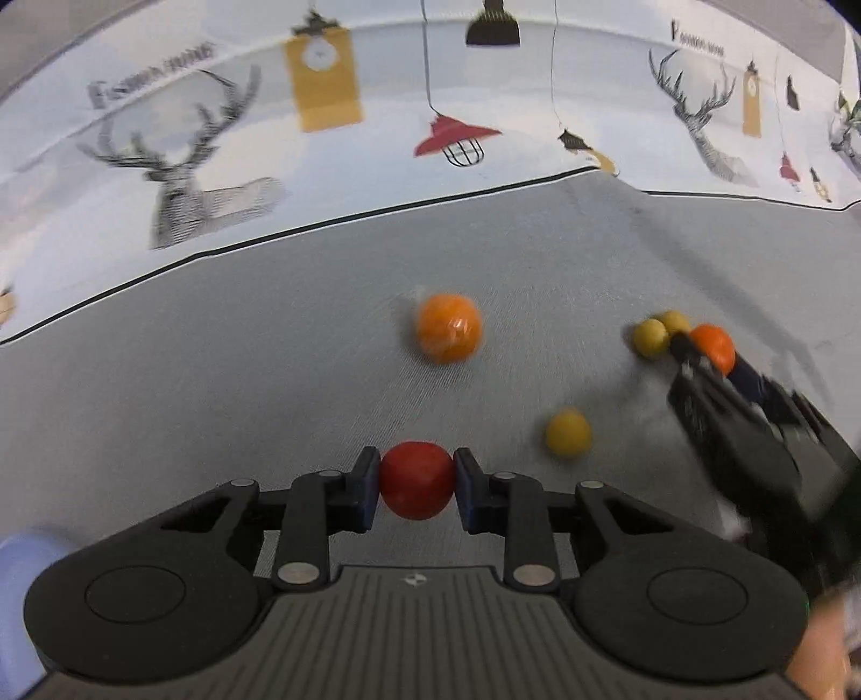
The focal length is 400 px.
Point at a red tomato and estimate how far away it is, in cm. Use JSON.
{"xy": [416, 478], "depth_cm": 12.6}
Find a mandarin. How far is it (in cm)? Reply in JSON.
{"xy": [713, 345], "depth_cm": 19.2}
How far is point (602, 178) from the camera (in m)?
0.288
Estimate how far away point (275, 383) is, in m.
0.219
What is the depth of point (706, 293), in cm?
25.6
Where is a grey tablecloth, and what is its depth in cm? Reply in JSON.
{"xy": [242, 377], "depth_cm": 21.9}
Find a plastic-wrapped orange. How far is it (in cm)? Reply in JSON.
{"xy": [450, 327], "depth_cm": 20.7}
